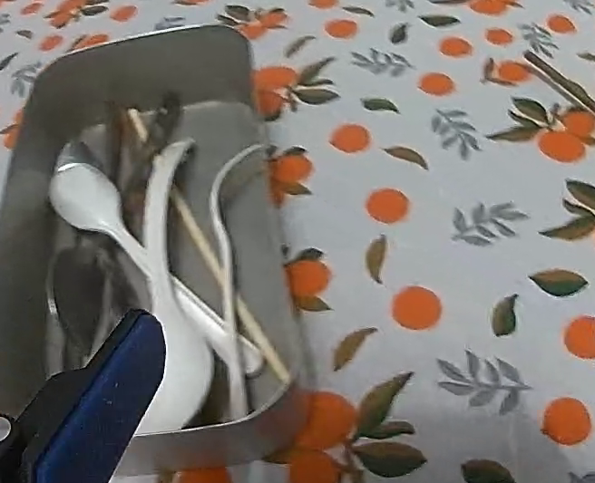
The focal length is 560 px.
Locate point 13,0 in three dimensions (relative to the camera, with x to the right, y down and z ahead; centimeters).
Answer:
(-27.3, -20.8, 43.5)

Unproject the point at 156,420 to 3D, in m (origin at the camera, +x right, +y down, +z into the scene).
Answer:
(-0.055, 0.069, 0.201)

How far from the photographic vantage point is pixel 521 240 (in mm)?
250

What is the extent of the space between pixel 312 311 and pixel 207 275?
0.052 meters

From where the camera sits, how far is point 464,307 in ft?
0.771

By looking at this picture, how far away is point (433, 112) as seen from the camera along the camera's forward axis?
0.302m

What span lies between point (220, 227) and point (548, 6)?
29.1 cm

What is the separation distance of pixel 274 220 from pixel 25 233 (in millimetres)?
122

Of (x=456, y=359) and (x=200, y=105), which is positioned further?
(x=200, y=105)

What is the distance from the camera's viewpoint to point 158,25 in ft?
1.241

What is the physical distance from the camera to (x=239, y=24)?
1.207 ft

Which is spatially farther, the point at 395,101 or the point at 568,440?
the point at 395,101

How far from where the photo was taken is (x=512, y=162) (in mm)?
276

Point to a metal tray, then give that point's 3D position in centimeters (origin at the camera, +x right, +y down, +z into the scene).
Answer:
[59, 120], at (-13.6, -6.3, 29.0)

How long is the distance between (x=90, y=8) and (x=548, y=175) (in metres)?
0.366

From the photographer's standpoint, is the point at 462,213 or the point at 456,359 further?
the point at 462,213

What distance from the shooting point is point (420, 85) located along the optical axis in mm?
315

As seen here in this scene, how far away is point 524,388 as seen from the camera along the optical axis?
0.691 ft
